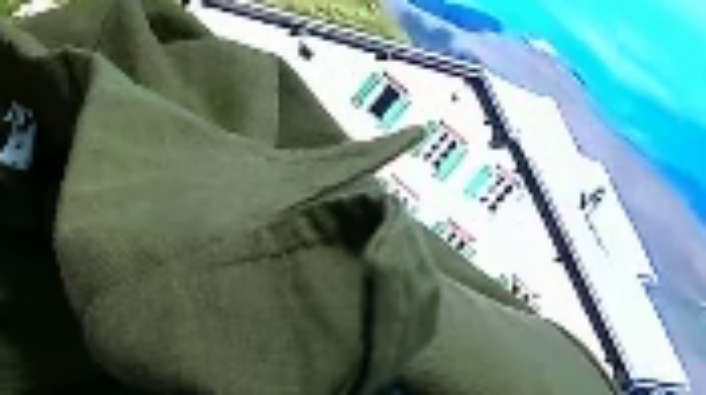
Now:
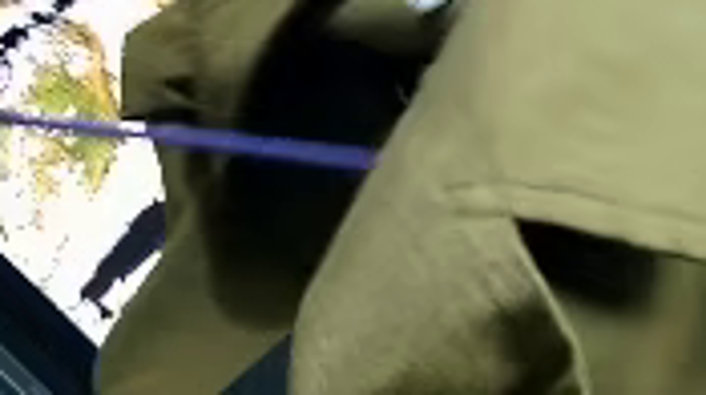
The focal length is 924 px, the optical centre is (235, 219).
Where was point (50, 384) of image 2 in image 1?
out of view
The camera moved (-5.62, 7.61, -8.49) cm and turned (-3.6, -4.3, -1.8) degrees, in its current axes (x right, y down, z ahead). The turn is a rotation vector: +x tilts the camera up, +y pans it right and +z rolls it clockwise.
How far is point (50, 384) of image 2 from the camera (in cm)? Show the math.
Match in image 1: out of view, so can't triangulate
Estimated depth: about 54.7 cm
